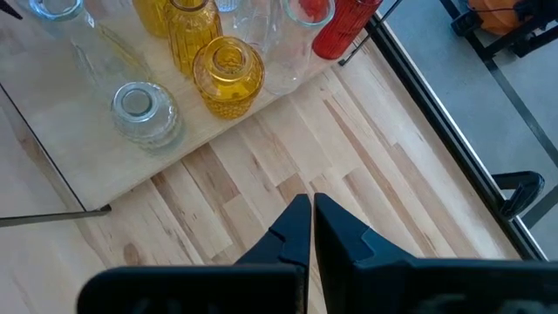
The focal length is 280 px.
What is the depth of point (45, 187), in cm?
34.2
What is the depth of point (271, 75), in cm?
36.5
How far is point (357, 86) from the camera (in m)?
0.46
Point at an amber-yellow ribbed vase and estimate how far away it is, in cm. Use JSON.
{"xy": [152, 25], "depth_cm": 33.1}
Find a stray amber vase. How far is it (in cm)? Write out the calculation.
Position in the image: (227, 61)
Edges: (206, 46), (250, 104)
Apparent size = √((250 - 206)² + (104 - 46)²) = 73 px
Real size ≈ 7.2 cm
Depth = focal length × real size / apparent size = 280 × 7.2 / 73 = 27.6 cm
